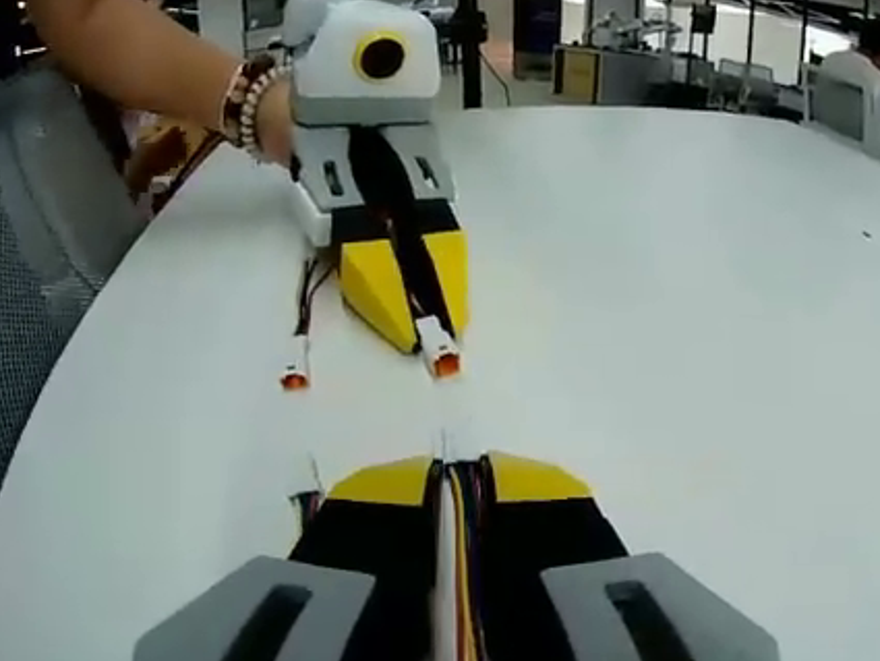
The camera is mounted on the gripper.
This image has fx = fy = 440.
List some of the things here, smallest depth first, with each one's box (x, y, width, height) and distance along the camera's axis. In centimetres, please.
1. beaded bracelet: [219, 54, 56, 93], 25.1 cm
2. beaded bracelet: [238, 66, 50, 94], 25.9 cm
3. gray mesh chair: [716, 58, 63, 54], 419.1 cm

